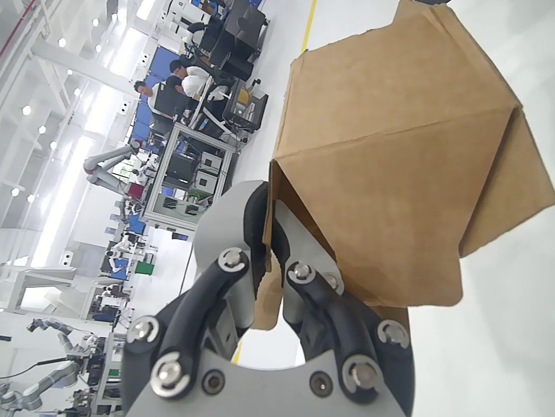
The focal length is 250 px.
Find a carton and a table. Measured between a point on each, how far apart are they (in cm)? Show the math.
Carton: pixel (394, 133), depth ≈ 8.6 cm
Table: pixel (521, 348), depth ≈ 25.1 cm
Gap in the image plane ≈ 29.3 cm
Depth gap = 25.1 - 8.6 = 16.5 cm
Total distance = sqrt(gap in the image plane^2 + depth gap^2) = sqrt(29.3^2 + 16.5^2) = 33.6 cm
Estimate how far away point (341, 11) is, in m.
2.206
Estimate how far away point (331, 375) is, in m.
0.060
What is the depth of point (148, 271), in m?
6.090
